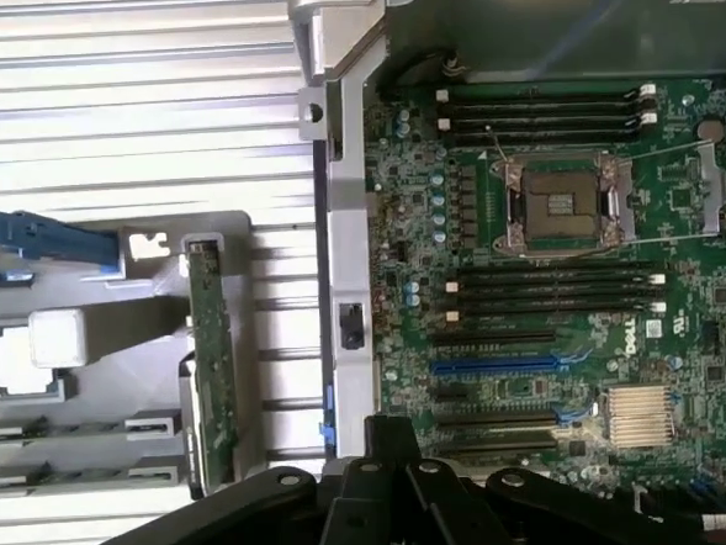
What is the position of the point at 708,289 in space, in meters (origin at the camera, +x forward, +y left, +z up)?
(0.362, -0.256, -0.012)

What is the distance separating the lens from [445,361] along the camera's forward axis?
1.167 feet

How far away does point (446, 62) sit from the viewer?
0.33m

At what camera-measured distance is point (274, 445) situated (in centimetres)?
37.6

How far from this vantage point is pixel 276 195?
377mm

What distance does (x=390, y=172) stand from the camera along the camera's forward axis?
357 millimetres

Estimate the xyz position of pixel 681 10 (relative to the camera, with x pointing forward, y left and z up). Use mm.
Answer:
(273, -176, 145)

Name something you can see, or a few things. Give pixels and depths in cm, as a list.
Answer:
- ram (213, 375): 31.9 cm
- holder (83, 412): 36.4 cm

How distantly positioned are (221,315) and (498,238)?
8.20 inches

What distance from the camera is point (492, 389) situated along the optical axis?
1.182ft

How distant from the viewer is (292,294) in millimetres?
377

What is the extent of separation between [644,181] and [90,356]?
1.251 feet

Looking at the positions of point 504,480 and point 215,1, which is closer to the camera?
point 504,480

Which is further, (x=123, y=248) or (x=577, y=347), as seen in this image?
(x=577, y=347)

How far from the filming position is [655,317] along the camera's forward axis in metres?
0.36

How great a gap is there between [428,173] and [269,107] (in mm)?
134

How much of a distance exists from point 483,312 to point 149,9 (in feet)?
1.15

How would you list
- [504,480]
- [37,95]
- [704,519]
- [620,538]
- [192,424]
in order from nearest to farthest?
[620,538], [504,480], [192,424], [704,519], [37,95]
